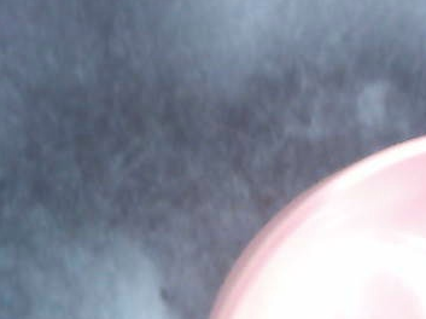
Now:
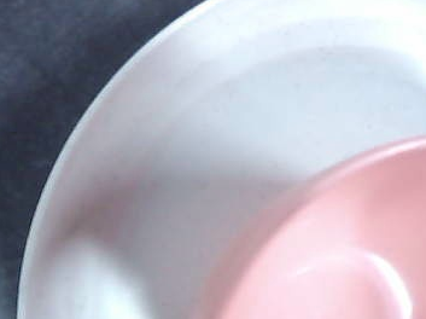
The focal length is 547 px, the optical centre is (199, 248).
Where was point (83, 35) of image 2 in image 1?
out of view
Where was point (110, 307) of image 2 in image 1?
out of view
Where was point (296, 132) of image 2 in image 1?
out of view
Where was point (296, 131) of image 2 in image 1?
out of view
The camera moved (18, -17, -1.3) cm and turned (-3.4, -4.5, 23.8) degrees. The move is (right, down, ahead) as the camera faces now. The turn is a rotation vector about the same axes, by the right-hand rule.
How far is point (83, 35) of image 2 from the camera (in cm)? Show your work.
Match in image 1: out of view, so can't triangulate
Depth ≈ 16.0 cm
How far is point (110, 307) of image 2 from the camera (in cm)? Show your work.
Match in image 1: out of view, so can't triangulate
Depth ≈ 16.2 cm
